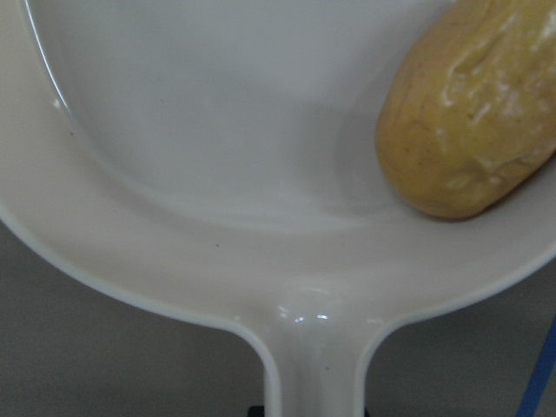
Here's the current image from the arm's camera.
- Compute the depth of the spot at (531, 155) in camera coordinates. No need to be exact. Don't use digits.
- Thirteen centimetres
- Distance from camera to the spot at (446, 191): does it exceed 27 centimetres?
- No
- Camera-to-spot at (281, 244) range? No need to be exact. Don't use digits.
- Sixteen centimetres
